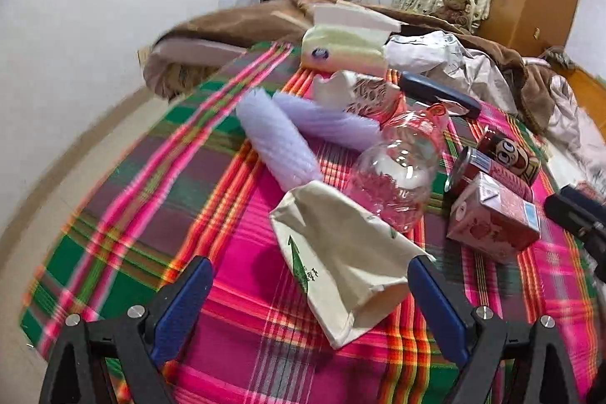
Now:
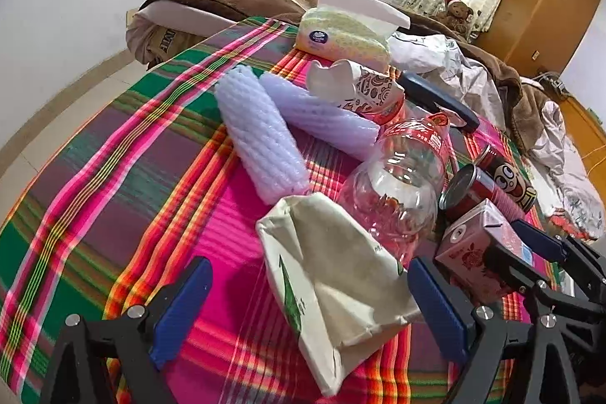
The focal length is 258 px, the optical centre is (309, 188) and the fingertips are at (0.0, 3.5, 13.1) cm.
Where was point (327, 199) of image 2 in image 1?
[324, 185]
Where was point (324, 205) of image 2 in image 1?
[320, 189]
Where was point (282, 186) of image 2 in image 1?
[300, 178]
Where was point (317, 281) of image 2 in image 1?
[329, 253]
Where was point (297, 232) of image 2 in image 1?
[304, 216]
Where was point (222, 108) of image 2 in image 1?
[245, 125]
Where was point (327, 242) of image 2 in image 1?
[330, 220]
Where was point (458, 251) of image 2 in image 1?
[464, 227]
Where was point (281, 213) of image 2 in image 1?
[286, 203]
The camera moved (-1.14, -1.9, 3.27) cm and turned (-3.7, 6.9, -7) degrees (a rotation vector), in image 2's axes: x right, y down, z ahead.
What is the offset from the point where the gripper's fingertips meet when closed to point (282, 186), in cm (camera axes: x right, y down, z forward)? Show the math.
Same point in image 1: (300, 178)
Lens distortion: small
Without the rotation = (300, 178) rotated by (3.7, -6.9, 7) degrees = (271, 158)
Disparity in y = 158 - 186 = -28 px
Pixels from centre = 158 - 188 = -30 px
Depth = (focal length × move down - pixels from centre × move ahead) / disparity = (258 × (-1.9) - (-30) × 3.27) / (-28) = (-490.2 - (-98.1)) / (-28) = -392.1 / (-28) = 14.0 cm
Right of the camera = (x - centre x) × depth / focal length = (282 - 309) × 14.0 / 258 = -1.5 cm
Down from the camera = (y - centre y) × depth / focal length = (186 - 188) × 14.0 / 258 = -0.1 cm
Offset = (right, down, depth) - fingertips = (-1.5, -0.1, 14.0) - (0.0, 3.5, 13.1) = (-1.5, -3.6, 0.9) cm
Would closing now pinch that exact spot? no
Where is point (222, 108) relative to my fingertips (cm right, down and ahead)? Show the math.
Same point in image 1: (245, 125)
Lens distortion: too large to triangulate
Depth by eye ≈ 17.5 cm
Right of the camera ≈ -6.3 cm
Down from the camera ≈ -5.9 cm
Offset = (right, down, depth) - fingertips = (-6.3, -5.9, 17.5) - (0.0, 3.5, 13.1) = (-6.3, -9.4, 4.4) cm
Would closing now pinch that exact spot? no
